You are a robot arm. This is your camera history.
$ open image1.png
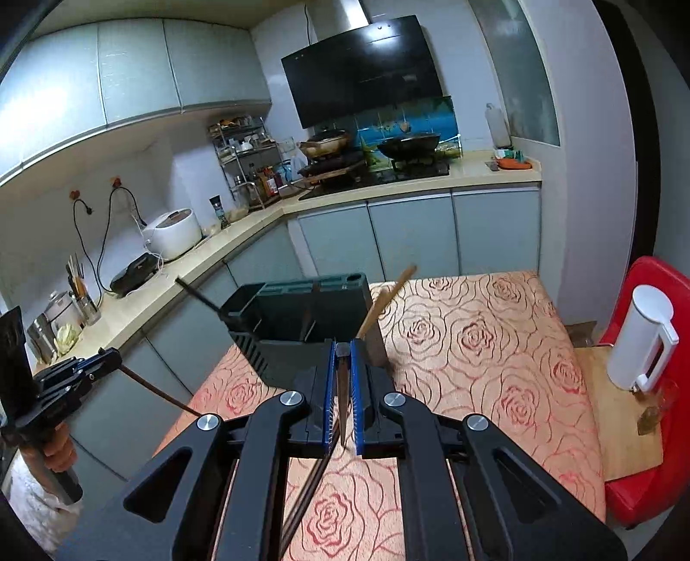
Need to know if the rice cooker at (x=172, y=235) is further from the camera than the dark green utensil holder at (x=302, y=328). yes
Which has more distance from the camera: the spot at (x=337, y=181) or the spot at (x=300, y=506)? the spot at (x=337, y=181)
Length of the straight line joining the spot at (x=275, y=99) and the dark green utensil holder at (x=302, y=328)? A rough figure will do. 1740mm
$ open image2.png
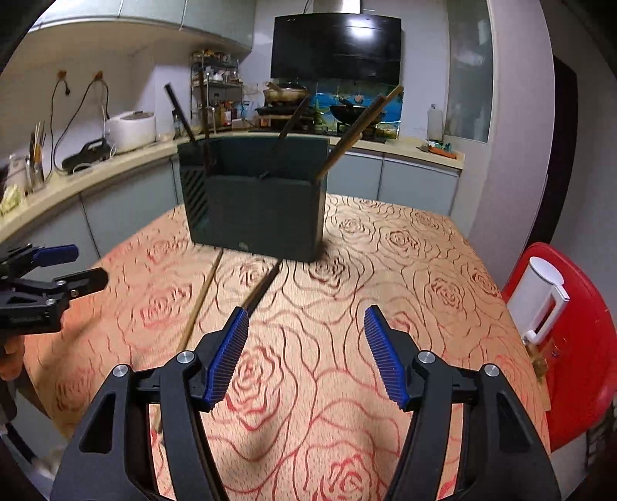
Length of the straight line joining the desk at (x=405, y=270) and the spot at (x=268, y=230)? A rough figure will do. 202mm
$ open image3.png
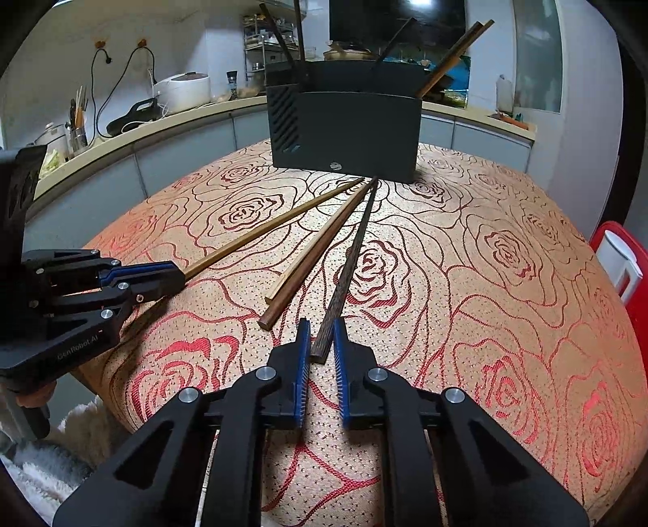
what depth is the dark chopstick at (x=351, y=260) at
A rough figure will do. 178mm
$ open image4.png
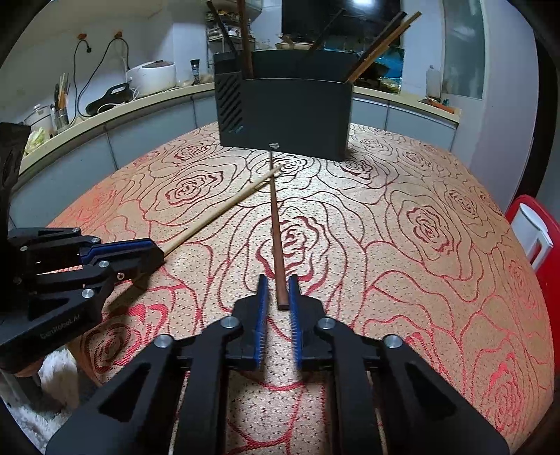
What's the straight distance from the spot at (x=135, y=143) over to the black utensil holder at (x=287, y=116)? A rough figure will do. 647mm
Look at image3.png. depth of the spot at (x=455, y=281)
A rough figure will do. 159mm
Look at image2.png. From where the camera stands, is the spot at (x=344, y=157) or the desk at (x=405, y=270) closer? the desk at (x=405, y=270)
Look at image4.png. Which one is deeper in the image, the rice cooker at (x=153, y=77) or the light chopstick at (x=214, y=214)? the rice cooker
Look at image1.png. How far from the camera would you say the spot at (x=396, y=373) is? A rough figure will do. 376mm
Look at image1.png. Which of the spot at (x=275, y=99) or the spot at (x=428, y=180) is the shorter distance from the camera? the spot at (x=428, y=180)
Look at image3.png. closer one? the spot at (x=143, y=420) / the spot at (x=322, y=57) the spot at (x=143, y=420)
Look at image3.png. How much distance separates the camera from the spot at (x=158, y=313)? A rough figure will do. 139mm
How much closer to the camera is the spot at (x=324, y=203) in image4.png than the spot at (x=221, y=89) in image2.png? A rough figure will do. 1062mm
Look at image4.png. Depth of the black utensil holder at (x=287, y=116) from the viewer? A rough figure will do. 271mm
